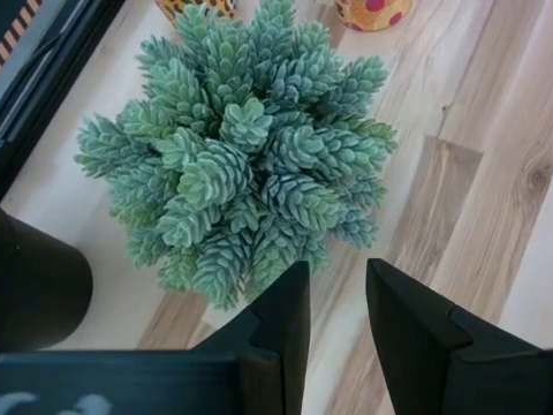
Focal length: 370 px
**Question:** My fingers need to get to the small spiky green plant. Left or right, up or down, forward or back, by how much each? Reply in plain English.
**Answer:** 3.5cm to the left, 2.5cm up and 4.4cm forward to reach the small spiky green plant.

